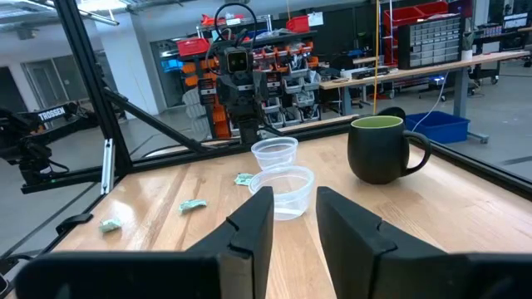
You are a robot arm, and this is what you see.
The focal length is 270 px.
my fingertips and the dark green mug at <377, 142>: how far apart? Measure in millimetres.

363

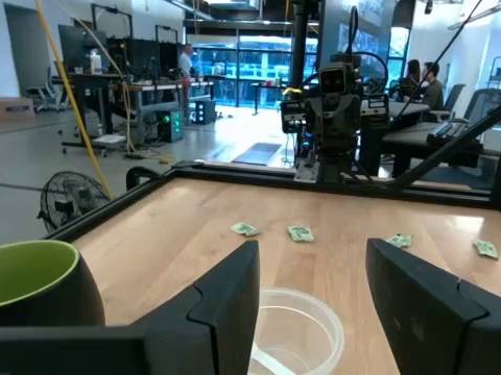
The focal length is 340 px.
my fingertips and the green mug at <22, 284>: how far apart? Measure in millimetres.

265

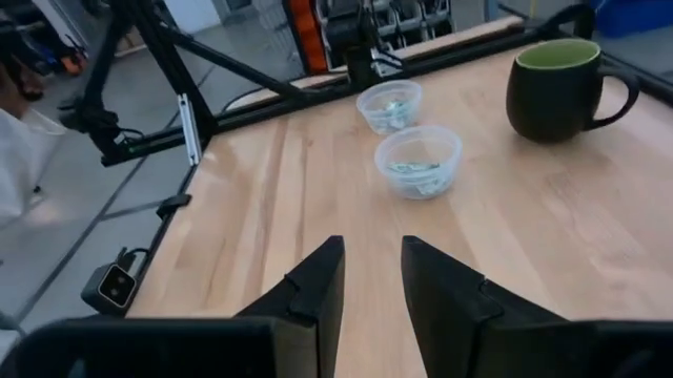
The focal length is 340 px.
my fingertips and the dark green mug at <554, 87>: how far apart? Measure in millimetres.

381

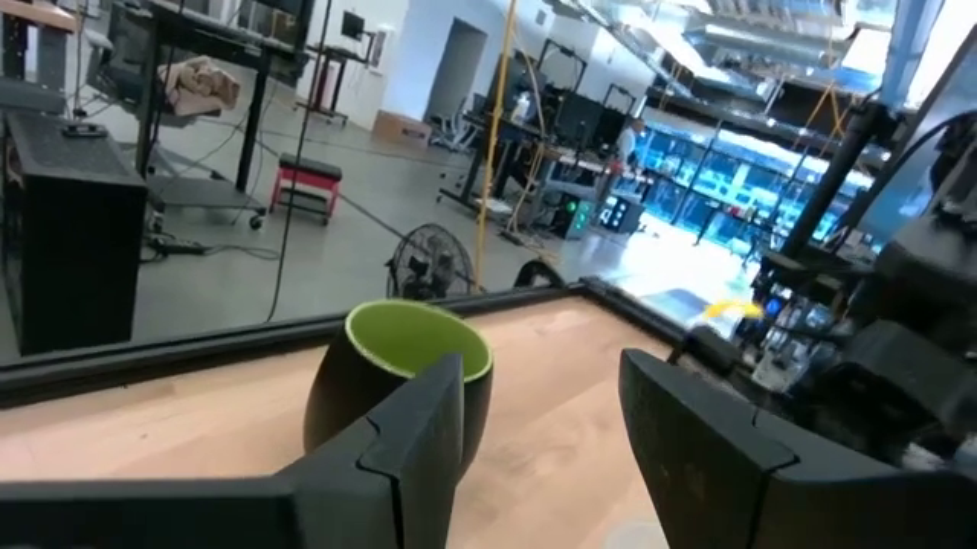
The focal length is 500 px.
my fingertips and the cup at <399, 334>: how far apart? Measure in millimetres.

209

